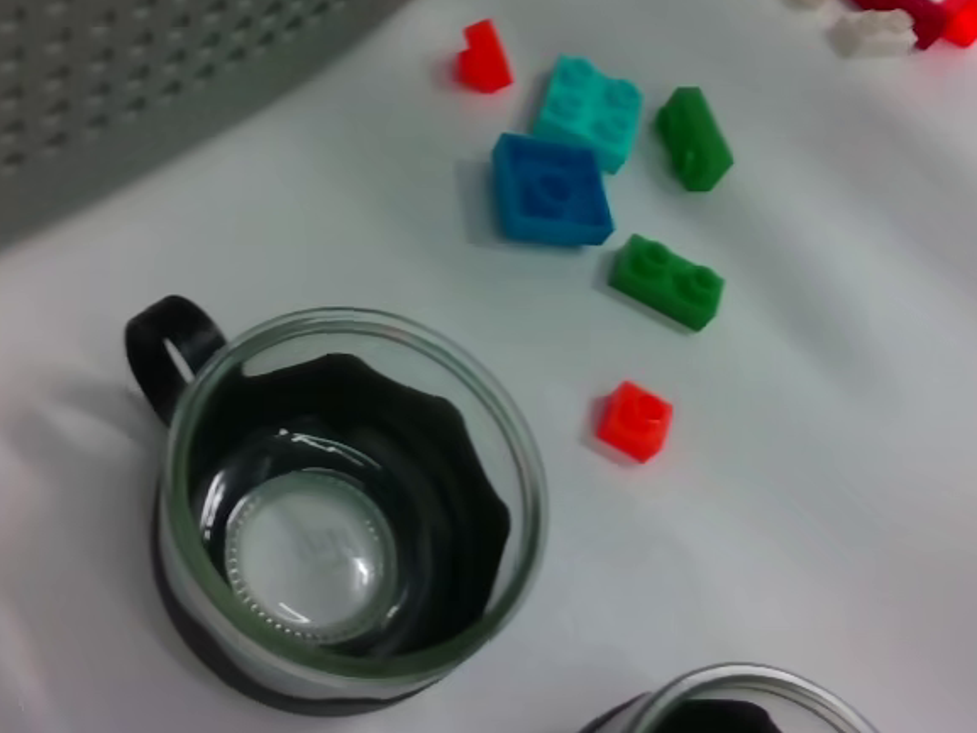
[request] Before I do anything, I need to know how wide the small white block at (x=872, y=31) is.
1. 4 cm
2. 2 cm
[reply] 2.
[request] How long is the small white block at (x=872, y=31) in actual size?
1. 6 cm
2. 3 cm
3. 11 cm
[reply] 2.
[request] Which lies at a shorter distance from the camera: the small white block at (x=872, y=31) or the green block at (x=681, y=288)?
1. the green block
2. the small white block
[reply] 1.
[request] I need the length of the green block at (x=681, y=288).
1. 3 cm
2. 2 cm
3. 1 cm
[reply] 1.
